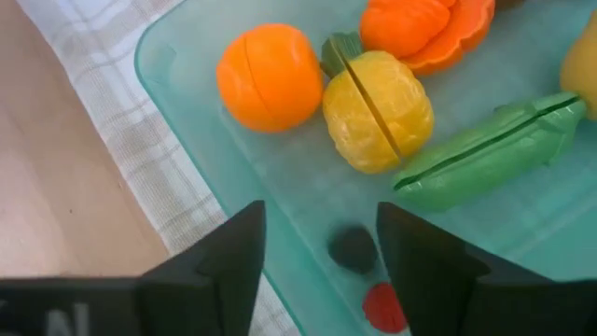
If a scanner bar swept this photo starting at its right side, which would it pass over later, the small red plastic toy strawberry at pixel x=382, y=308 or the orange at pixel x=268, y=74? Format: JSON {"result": "the orange"}
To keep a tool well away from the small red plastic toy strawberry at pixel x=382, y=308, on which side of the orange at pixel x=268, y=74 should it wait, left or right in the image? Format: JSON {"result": "left"}
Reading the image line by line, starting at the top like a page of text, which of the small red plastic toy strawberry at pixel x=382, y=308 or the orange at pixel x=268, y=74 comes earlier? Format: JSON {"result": "the orange"}
